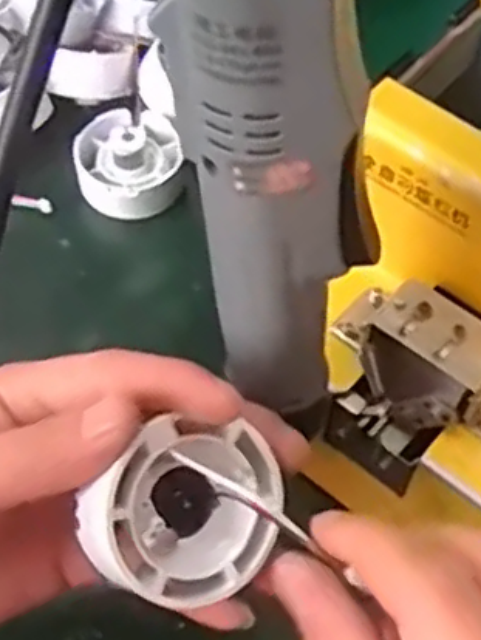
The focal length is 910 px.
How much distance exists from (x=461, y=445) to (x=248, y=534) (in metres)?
0.09

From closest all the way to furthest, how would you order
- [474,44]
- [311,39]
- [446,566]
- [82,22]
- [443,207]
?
[311,39] < [446,566] < [443,207] < [474,44] < [82,22]

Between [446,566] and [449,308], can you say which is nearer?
[446,566]

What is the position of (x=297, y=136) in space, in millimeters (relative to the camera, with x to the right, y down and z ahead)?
(13, -41, 206)

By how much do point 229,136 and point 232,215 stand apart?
0.087 feet

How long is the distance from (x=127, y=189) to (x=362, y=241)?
0.813 ft

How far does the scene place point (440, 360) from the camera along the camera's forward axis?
304 mm

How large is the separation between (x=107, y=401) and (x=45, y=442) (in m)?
0.02

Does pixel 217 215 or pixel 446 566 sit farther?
pixel 217 215

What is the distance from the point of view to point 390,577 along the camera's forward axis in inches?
8.26

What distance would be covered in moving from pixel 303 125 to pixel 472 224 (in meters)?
0.12

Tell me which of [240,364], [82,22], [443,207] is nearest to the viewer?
[240,364]

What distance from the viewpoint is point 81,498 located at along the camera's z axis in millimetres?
253

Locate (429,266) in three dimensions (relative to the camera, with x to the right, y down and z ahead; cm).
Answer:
(6.9, -1.9, 32.9)

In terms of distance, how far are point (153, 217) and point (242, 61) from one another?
0.959ft

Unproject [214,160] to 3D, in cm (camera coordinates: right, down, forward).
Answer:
(-0.6, -3.8, 21.8)

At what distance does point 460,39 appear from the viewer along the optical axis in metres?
0.34

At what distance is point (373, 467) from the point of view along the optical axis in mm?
326

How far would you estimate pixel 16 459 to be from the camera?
0.801 ft

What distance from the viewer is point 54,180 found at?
502 millimetres

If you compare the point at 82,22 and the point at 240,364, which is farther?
the point at 82,22

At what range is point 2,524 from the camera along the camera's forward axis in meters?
0.28

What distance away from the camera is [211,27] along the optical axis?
18.9 centimetres
